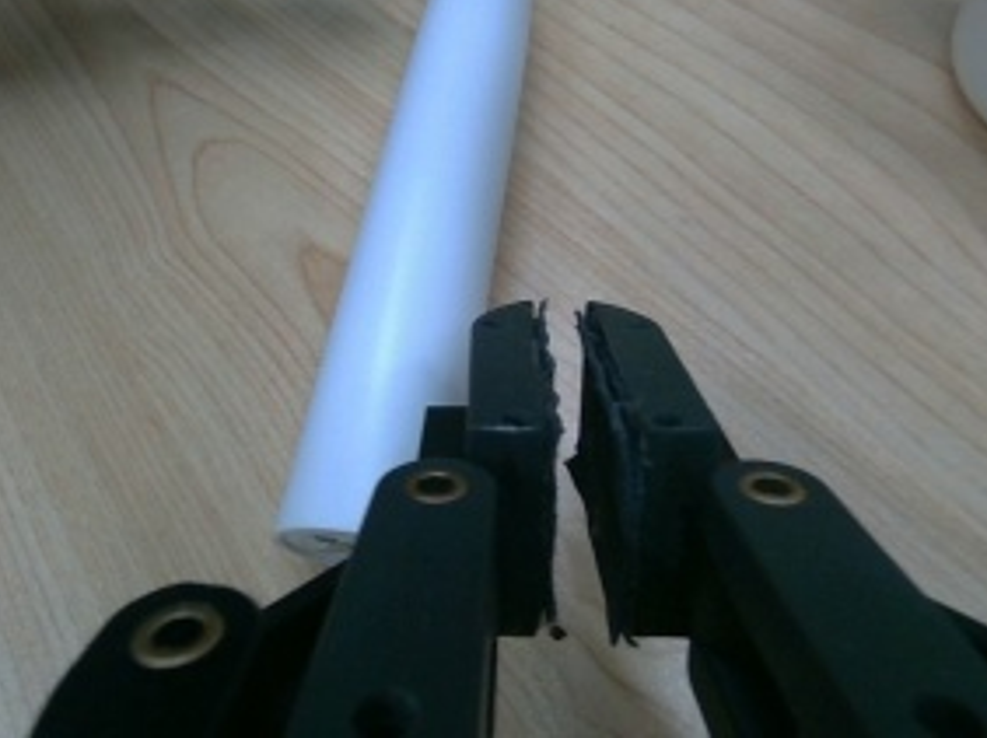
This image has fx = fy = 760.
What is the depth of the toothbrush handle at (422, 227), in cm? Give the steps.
True span ≈ 2.3 cm
Edge pixels: (366, 212), (494, 248)
Span in the image = √((494 - 366)² + (248 - 212)²) = 133 px
Distance = focal length · true span / span in the image = 760 · 2.3 / 133 = 13.1 cm
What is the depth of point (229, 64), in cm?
18.8
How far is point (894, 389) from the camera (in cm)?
12.9
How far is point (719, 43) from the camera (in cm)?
17.7
